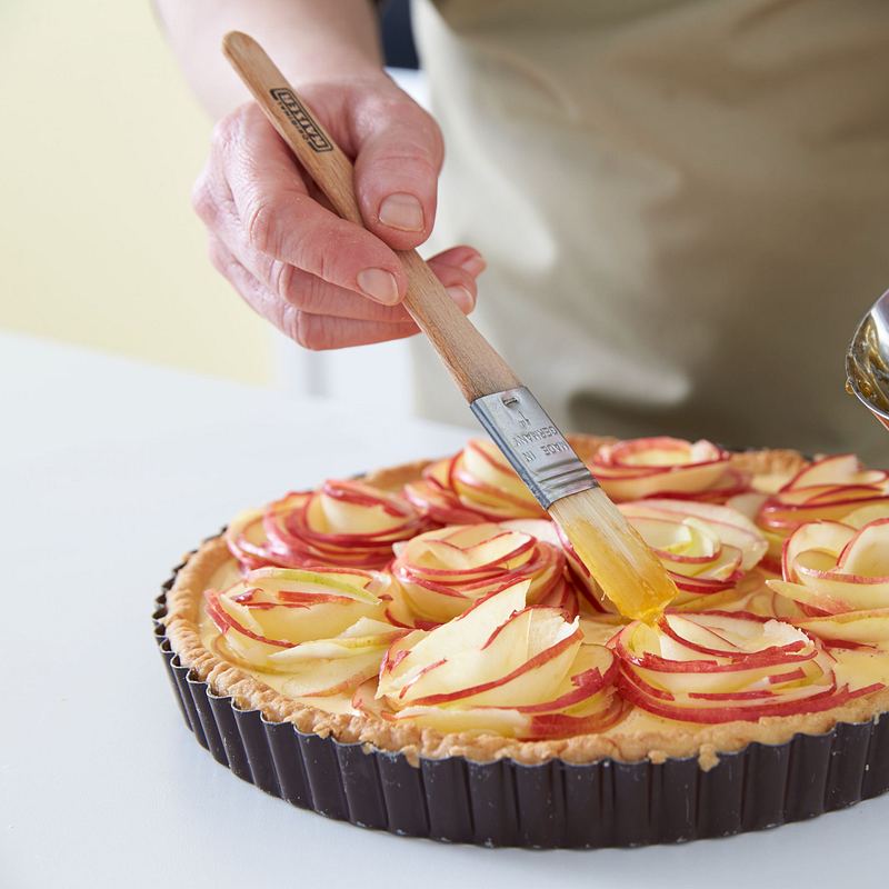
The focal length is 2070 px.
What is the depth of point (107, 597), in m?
0.775
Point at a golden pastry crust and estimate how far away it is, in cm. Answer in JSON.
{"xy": [618, 736], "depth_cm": 60.8}
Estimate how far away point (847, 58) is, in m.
0.867
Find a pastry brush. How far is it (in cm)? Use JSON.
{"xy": [475, 367], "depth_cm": 68.1}
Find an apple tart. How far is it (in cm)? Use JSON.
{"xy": [568, 689], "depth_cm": 62.8}
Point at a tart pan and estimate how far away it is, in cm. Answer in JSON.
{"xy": [600, 783], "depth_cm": 60.2}
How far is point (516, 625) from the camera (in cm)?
62.6
